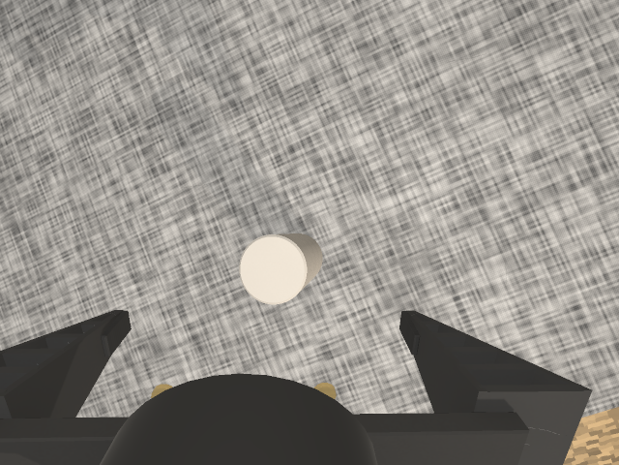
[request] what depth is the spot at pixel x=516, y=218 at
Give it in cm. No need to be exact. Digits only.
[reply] 20
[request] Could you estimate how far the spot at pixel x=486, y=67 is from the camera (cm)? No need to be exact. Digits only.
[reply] 20
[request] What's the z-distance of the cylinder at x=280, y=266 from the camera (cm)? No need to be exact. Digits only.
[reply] 15
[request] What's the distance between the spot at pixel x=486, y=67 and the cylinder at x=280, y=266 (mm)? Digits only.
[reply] 175
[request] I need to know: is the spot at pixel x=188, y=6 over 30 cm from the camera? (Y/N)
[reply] N.
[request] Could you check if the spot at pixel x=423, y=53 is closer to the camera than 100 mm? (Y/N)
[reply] N.
